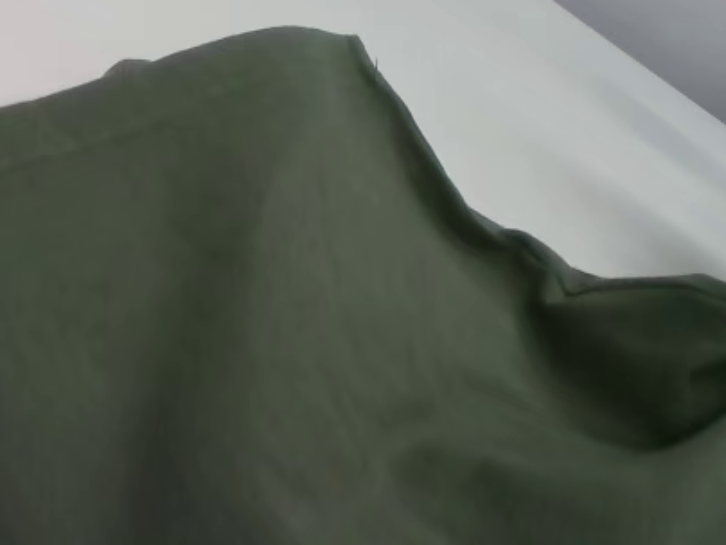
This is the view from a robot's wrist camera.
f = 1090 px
**Question:** Which of pixel <389, 60> or pixel <421, 445> is the shorter distance from the camera?
A. pixel <421, 445> B. pixel <389, 60>
**Answer:** A.

**Question:** Which one is more distant from the lens: pixel <502, 220> or pixel <473, 303>?
A. pixel <473, 303> B. pixel <502, 220>
**Answer:** B.

**Question:** how far pixel <473, 303> from pixel <640, 62>
A. 19.5 inches B. 12.2 inches
**Answer:** A.

